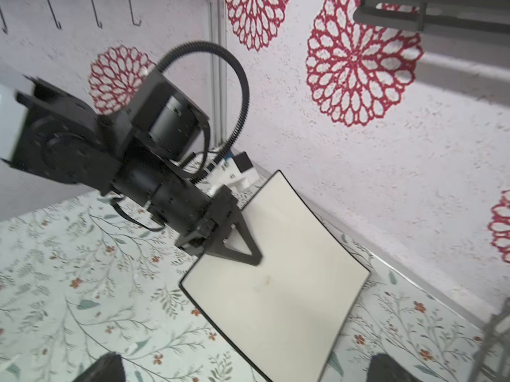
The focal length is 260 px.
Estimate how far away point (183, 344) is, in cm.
35.9
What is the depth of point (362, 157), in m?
0.495
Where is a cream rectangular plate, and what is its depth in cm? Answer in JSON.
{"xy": [276, 307], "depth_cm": 33.9}
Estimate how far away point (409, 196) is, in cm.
45.5
